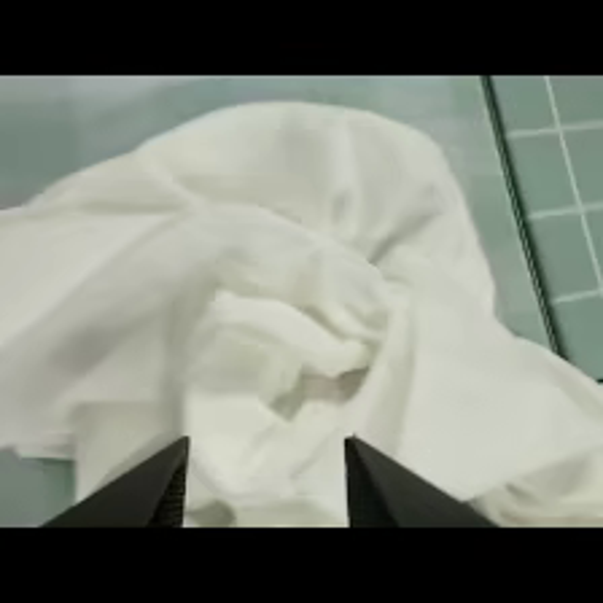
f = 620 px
The difference in camera distance, the surface at x=528, y=192 minus the surface at x=423, y=496, is 21.6 centimetres.
Measured from the camera, the surface at x=33, y=138 is 31.9 centimetres away.
From the viewpoint of this photo, the surface at x=518, y=127 is 36.9 centimetres away.
The real-world distance between the surface at x=33, y=138 and the surface at x=515, y=135 is approximately 27.4 centimetres.
From the viewpoint of this photo, the surface at x=359, y=98 is 35.5 centimetres away.
From the surface at x=518, y=127 to the surface at x=531, y=281 it is 9.4 centimetres.
